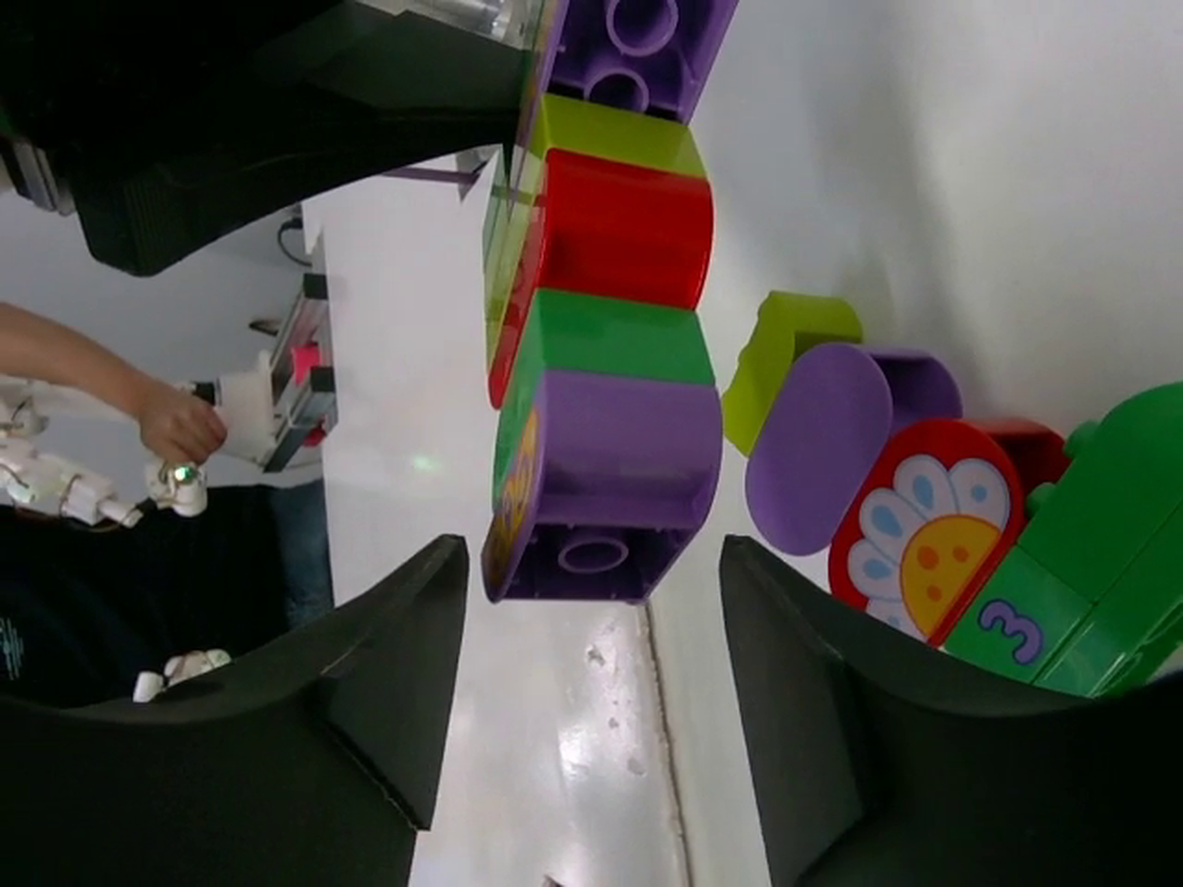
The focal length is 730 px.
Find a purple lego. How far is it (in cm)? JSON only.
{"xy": [847, 396], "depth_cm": 18.9}
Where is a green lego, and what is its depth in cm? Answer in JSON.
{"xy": [1024, 614], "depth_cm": 15.1}
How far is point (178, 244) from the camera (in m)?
0.137
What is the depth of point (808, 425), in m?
0.200
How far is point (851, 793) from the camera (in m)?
0.074
